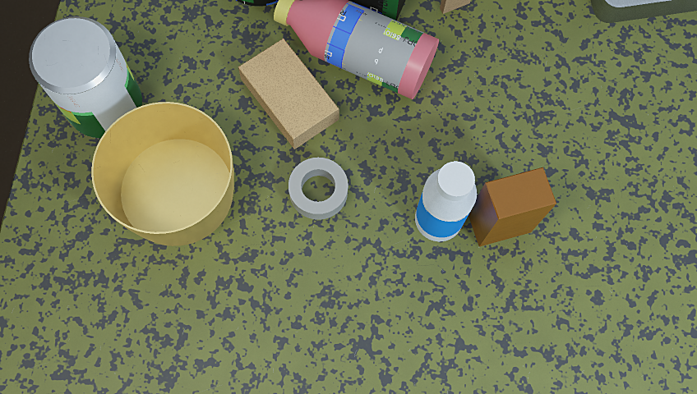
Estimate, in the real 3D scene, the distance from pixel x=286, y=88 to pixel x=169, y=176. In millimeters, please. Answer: 139
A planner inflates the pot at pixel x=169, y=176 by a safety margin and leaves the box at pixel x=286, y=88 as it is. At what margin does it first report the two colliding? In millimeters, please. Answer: 57
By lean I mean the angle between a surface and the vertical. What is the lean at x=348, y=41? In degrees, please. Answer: 56
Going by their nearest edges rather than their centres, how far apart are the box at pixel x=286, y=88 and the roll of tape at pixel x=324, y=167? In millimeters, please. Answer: 21
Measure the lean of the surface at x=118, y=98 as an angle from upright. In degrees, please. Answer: 0
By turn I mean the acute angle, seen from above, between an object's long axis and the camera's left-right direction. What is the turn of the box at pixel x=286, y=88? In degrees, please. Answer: 54
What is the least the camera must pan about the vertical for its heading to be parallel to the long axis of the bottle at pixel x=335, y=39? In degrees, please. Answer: 68
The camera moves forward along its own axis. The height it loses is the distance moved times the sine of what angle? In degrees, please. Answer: 73
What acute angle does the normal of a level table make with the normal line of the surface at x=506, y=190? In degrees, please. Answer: 0
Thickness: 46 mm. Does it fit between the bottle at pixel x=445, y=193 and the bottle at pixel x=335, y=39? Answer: yes
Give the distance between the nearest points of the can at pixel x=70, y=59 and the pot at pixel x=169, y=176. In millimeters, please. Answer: 20
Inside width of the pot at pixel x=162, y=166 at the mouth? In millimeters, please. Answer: 118
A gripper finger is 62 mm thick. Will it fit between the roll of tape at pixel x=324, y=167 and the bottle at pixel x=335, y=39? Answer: yes
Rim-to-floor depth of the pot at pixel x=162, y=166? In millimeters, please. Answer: 68
